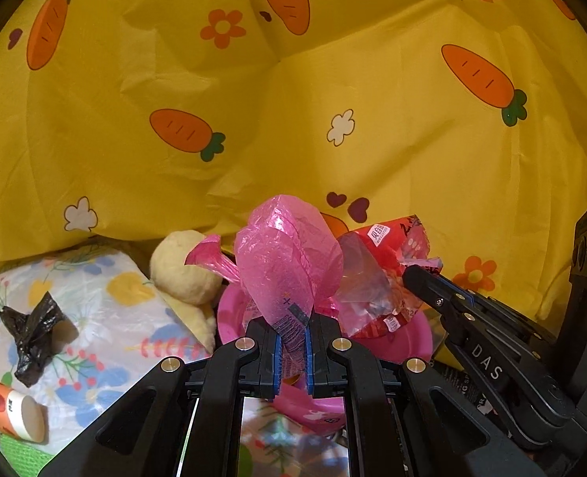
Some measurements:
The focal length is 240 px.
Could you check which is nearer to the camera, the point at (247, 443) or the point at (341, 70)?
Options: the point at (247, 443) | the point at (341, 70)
the point at (247, 443)
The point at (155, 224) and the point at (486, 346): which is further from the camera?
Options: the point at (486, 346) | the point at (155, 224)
the point at (155, 224)
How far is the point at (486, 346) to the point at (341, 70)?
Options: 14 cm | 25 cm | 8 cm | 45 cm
45 cm
